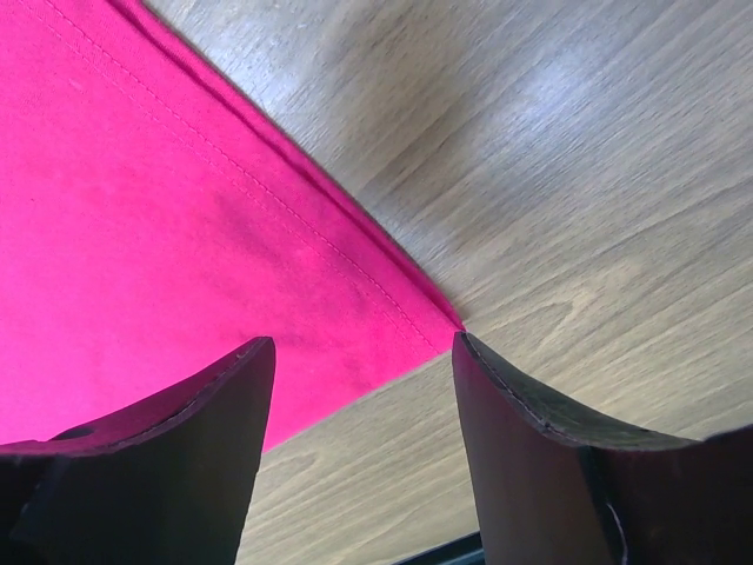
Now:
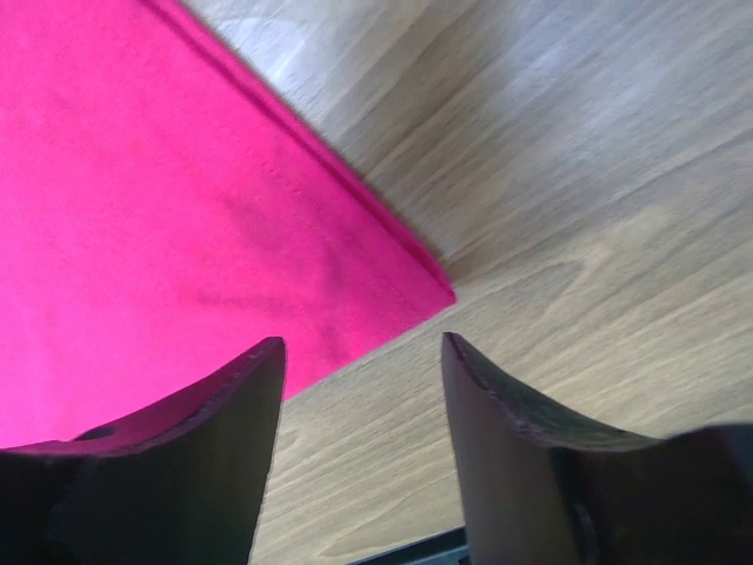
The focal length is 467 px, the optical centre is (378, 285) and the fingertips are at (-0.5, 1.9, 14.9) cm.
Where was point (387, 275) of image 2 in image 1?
[409, 316]
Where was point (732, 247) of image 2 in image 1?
[691, 290]
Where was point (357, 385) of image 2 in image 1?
[374, 410]
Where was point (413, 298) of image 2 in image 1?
[431, 335]
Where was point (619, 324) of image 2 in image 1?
[602, 353]
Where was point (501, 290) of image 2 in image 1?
[504, 326]
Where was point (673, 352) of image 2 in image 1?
[647, 376]
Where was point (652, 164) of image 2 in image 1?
[626, 226]
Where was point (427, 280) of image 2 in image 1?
[443, 320]
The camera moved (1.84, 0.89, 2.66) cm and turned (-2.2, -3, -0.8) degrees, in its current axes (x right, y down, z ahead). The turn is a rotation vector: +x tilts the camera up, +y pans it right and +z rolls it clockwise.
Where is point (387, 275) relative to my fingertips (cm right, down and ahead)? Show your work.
Match in image 1: (409, 316)
Lens distortion: small
Without the rotation = (409, 316) rotated by (2.2, 3, 0.8) degrees = (433, 299)
Disparity in x = 433 - 387 = 46 px
Pixels from centre = 433 - 378 = 55 px
Depth = (focal length * move right - pixels from centre * move ahead) / disparity = (467 * 1.84 - 55 * 2.66) / 46 = (859.28 - 146.3) / 46 = 712.98 / 46 = 15.5 cm
Right of the camera = (x - centre x) * depth / focal length = (387 - 378) * 15.5 / 467 = 0.3 cm
Down from the camera = (y - centre y) * depth / focal length = (275 - 285) * 15.5 / 467 = -0.3 cm
From the fingertips = (right, down, depth) - fingertips = (0.3, -0.3, 15.5) - (-0.5, 1.9, 14.9) = (0.8, -2.2, 0.6) cm
Between the fingers? no
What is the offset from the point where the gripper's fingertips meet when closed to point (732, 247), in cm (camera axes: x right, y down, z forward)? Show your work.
Match in image 1: (691, 290)
Lens distortion: small
Without the rotation = (691, 290) rotated by (2.2, 3, 0.8) degrees = (728, 277)
Disparity in y = 277 - 247 = 30 px
Pixels from centre = 277 - 285 = -8 px
Depth = (focal length * move down - pixels from centre * move ahead) / disparity = (467 * 0.89 - (-8) * 2.66) / 30 = (415.63 - (-21.28)) / 30 = 436.91 / 30 = 14.6 cm
Right of the camera = (x - centre x) * depth / focal length = (732 - 378) * 14.6 / 467 = 11.1 cm
Down from the camera = (y - centre y) * depth / focal length = (247 - 285) * 14.6 / 467 = -1.2 cm
From the fingertips = (right, down, depth) - fingertips = (11.1, -1.2, 14.6) - (-0.5, 1.9, 14.9) = (11.6, -3.1, -0.3) cm
Between the fingers? no
